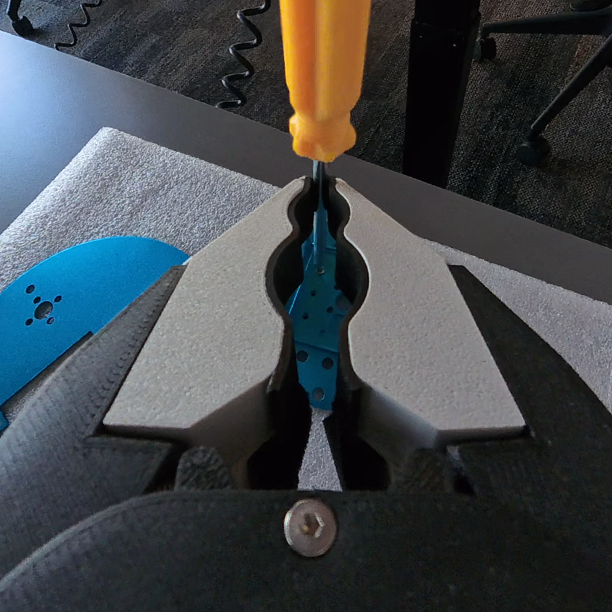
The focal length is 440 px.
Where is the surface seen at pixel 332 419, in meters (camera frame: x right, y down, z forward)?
(0.010, 0.037, 0.163)

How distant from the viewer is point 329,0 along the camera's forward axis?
0.229 feet

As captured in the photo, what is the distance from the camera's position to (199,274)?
95 millimetres

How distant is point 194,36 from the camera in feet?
4.39

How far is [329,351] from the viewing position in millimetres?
168

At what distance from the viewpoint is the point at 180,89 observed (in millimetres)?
1258

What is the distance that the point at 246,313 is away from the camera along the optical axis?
0.09m

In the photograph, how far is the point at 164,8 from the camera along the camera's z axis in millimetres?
1424

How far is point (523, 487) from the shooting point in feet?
0.20

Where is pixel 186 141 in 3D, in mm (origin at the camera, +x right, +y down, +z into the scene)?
(-66, -92, 230)

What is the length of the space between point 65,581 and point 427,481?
0.04m

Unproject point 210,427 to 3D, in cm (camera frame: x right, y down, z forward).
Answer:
(-1.4, 1.7, 7.0)

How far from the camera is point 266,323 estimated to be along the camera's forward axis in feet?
0.28
